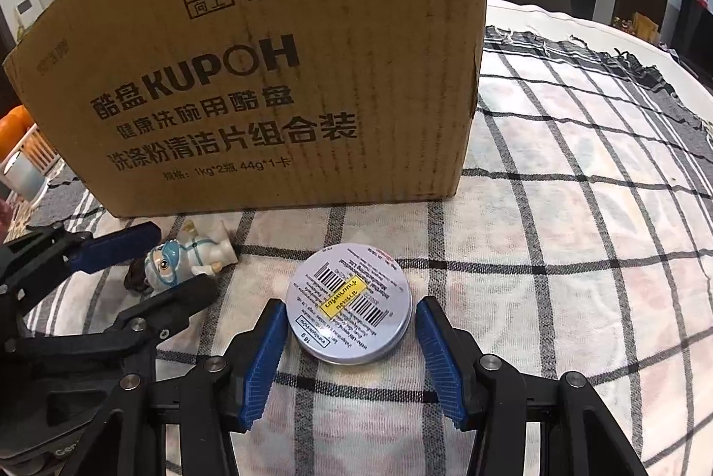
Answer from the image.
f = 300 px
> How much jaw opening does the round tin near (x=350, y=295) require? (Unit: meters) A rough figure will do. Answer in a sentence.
In reality, the round tin near (x=350, y=295) is 0.05 meters wide.
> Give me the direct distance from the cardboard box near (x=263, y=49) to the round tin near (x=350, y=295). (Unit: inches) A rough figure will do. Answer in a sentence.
The real-world distance between the cardboard box near (x=263, y=49) and the round tin near (x=350, y=295) is approximately 4 inches.
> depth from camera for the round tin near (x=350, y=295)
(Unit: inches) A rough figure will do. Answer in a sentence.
The round tin near (x=350, y=295) lies at roughly 4 inches from the camera.
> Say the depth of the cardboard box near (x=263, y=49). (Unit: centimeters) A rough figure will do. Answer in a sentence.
The camera sees the cardboard box near (x=263, y=49) at a depth of 8 centimeters.
